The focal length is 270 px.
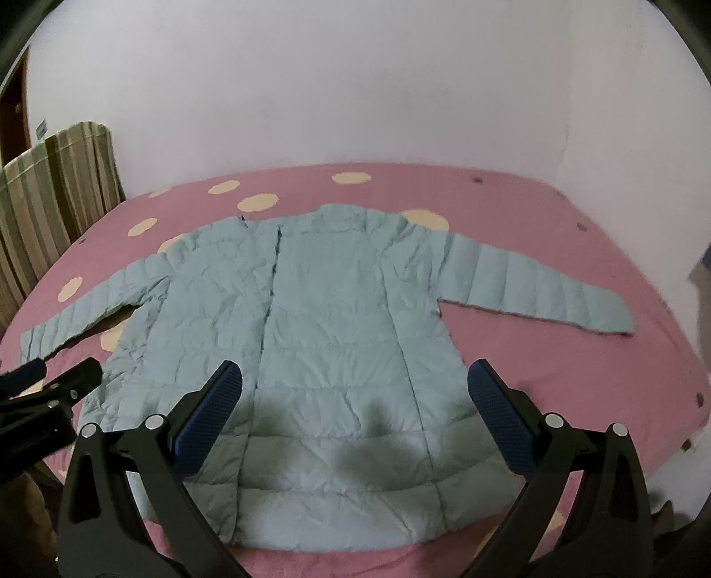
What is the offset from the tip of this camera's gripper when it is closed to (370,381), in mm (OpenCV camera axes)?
(13, 49, 142)

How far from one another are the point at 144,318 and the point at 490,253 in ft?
1.88

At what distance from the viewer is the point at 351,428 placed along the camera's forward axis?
0.23 meters

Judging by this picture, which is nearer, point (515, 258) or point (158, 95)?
point (515, 258)

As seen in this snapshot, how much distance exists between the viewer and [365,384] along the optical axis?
269mm

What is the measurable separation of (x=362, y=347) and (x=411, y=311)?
0.09m

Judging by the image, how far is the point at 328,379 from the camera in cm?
27.3

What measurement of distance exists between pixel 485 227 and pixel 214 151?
96.6cm

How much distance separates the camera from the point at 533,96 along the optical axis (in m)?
0.67

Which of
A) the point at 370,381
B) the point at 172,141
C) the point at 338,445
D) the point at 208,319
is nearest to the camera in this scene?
the point at 338,445

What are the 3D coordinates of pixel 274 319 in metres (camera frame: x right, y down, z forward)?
(-0.101, 0.028, 0.333)

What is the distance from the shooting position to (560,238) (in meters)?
0.55

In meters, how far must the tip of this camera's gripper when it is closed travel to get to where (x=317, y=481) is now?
0.15

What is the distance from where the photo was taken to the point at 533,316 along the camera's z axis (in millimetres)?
351

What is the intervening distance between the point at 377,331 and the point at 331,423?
0.12 m

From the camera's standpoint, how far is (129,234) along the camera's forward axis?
605mm

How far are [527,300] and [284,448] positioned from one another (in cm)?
38.3

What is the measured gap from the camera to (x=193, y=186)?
0.84 metres

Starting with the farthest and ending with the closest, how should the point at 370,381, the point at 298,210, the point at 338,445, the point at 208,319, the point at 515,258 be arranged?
the point at 298,210 → the point at 515,258 → the point at 208,319 → the point at 370,381 → the point at 338,445

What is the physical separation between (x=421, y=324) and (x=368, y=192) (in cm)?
46.3

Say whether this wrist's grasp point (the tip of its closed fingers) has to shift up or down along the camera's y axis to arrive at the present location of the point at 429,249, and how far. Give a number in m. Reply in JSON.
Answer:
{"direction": "up", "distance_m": 0.113}

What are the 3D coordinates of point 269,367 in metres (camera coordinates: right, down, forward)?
(-0.092, 0.076, 0.280)

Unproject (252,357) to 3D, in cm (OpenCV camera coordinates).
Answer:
(-11.5, 6.8, 28.8)

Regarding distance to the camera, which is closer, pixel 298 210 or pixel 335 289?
pixel 335 289

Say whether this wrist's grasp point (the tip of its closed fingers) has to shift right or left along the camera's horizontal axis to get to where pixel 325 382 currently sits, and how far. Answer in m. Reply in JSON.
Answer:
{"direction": "left", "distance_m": 0.033}

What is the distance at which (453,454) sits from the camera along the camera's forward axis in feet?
0.70

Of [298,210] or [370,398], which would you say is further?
[298,210]
